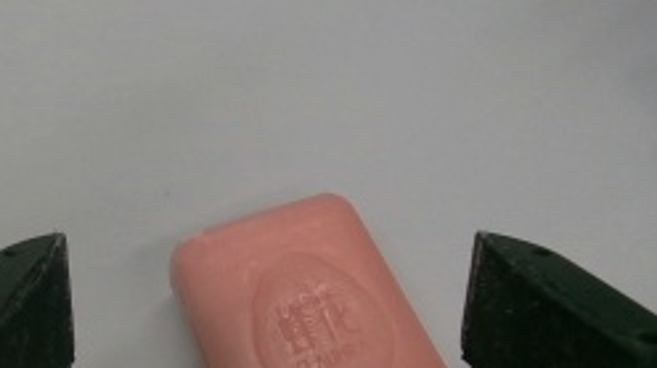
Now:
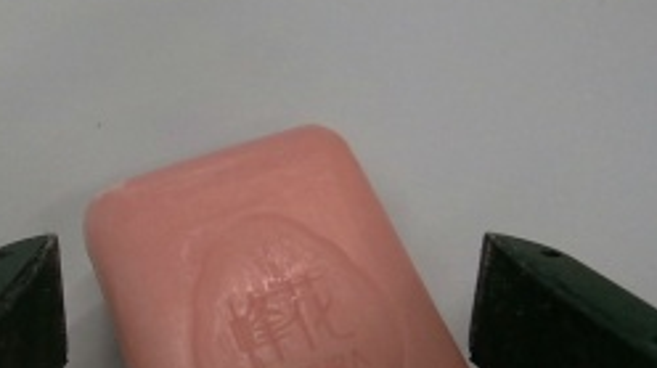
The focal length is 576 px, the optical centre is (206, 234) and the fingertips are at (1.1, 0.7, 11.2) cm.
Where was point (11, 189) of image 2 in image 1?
[111, 236]
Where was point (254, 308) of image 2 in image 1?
[294, 313]
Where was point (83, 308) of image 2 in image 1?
[165, 323]
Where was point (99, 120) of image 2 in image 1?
[165, 190]
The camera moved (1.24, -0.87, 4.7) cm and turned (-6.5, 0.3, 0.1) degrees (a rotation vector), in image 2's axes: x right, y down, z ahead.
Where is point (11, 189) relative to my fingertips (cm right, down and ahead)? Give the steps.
Same point in image 1: (111, 236)
Lens distortion: small
Without the rotation = (111, 236) rotated by (6.5, -0.3, -0.1) degrees = (107, 171)
Disparity in x = 107 − 11 = 96 px
Pixels from centre = 107 − 206 = -99 px
Depth = (focal length × move right − pixels from centre × move ahead) ÷ disparity = (576 × 1.24 − (-99) × 4.7) ÷ 96 = (714.24 − (-465.3)) ÷ 96 = 1179.54 ÷ 96 = 12.3 cm
Right of the camera = (x − centre x) × depth ÷ focal length = (11 − 206) × 12.3 ÷ 576 = -4.2 cm
Down from the camera = (y − centre y) × depth ÷ focal length = (189 − 234) × 12.3 ÷ 576 = -1.0 cm
From the fingertips = (right, down, depth) − fingertips = (-4.2, -1.0, 12.3) − (1.1, 0.7, 11.2) = (-5.3, -1.7, 1.1) cm
Is that point where the fingertips would close? no
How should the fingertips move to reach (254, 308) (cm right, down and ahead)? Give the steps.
Same point in image 1: (294, 313)
Lens distortion: small
Without the rotation = (294, 313) rotated by (6.5, -0.3, -0.1) degrees = (290, 247)
Disparity in y = 247 − 308 = -61 px
Pixels from centre = 247 − 234 = 13 px
Depth = (focal length × move down − pixels from centre × move ahead) ÷ disparity = (576 × (-0.87) − 13 × 4.7) ÷ (-61) = (-501.12 − 61.1) ÷ (-61) = -562.22 ÷ (-61) = 9.2 cm
Right of the camera = (x − centre x) × depth ÷ focal length = (254 − 206) × 9.2 ÷ 576 = 0.8 cm
Down from the camera = (y − centre y) × depth ÷ focal length = (308 − 234) × 9.2 ÷ 576 = 1.2 cm
From the fingertips = (right, down, depth) − fingertips = (0.8, 1.2, 9.2) − (1.1, 0.7, 11.2) = (-0.3, 0.5, -2.0) cm
Is that point where the fingertips would close? yes
